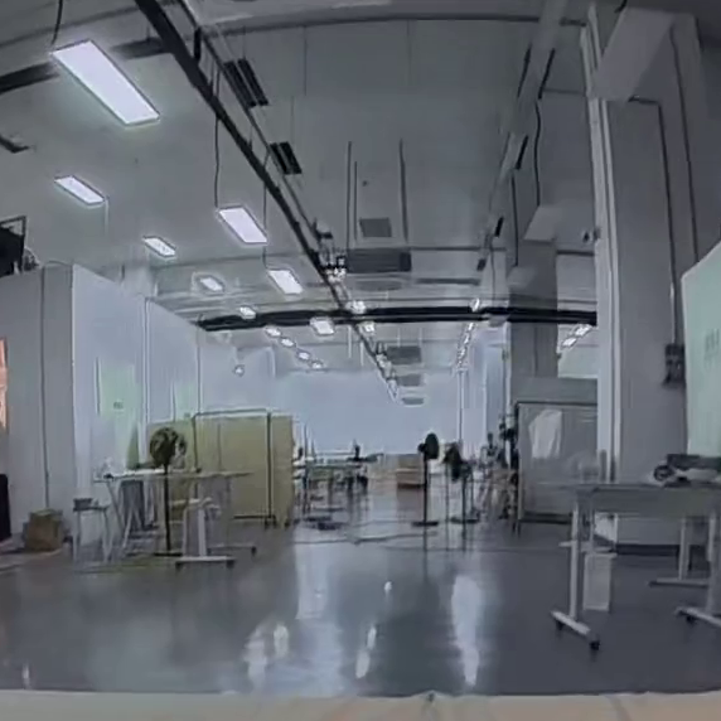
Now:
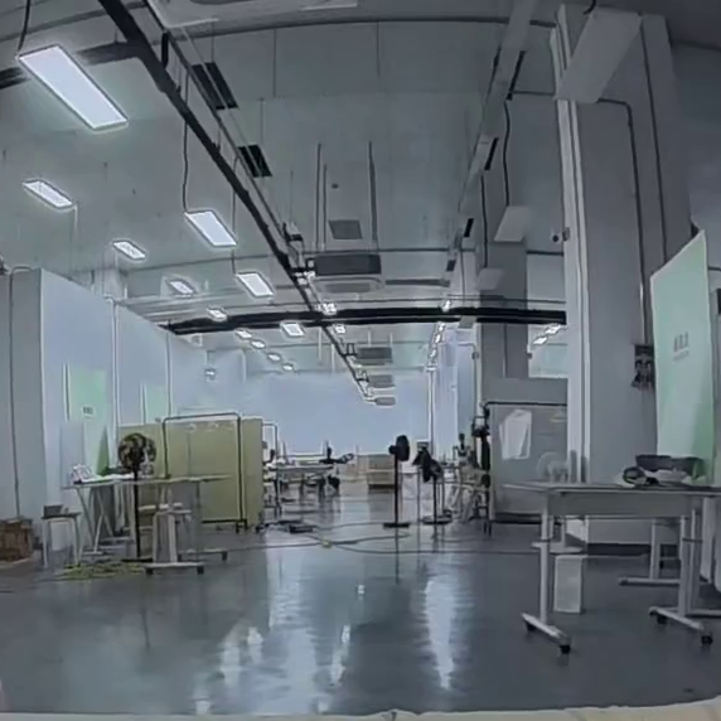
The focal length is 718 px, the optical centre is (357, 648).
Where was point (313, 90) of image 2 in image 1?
[344, 88]
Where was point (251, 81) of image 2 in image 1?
[283, 78]
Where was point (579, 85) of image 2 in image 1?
[609, 83]
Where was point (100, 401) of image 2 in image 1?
[130, 396]
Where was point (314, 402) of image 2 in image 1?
[343, 400]
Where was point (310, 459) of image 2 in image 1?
[339, 457]
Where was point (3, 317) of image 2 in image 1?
[34, 311]
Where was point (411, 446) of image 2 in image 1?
[440, 445]
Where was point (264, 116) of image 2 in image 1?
[295, 114]
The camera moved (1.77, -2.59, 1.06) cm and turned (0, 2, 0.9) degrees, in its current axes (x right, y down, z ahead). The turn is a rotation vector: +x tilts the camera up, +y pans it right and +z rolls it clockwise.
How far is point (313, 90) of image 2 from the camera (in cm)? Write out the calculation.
In image 1: (344, 88)
Lens distortion: too large to triangulate
Estimated depth ≈ 543.7 cm
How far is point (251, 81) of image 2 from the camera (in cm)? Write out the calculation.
In image 1: (283, 78)
Lens distortion: too large to triangulate
Estimated depth ≈ 531.5 cm
